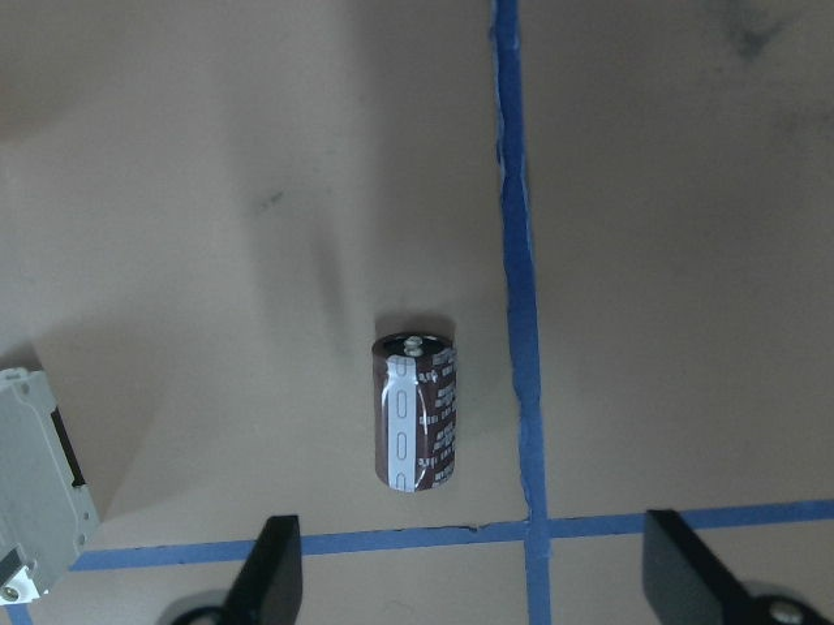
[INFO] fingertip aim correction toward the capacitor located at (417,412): Left: 1.3 centimetres, up: 1.9 centimetres
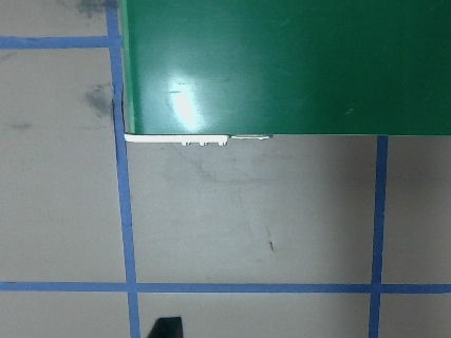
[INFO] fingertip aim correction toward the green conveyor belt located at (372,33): Right: 4.9 centimetres, up: 12.3 centimetres
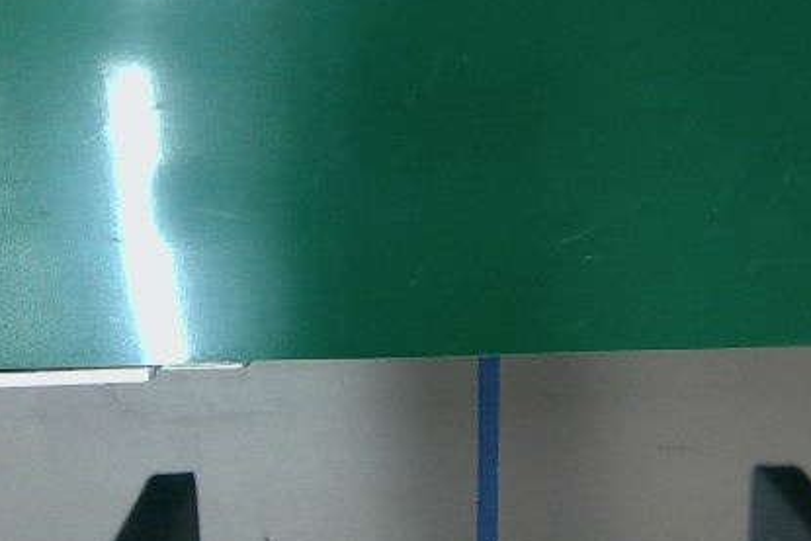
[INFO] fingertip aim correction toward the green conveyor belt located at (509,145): Right: 2.8 centimetres, up: 4.7 centimetres
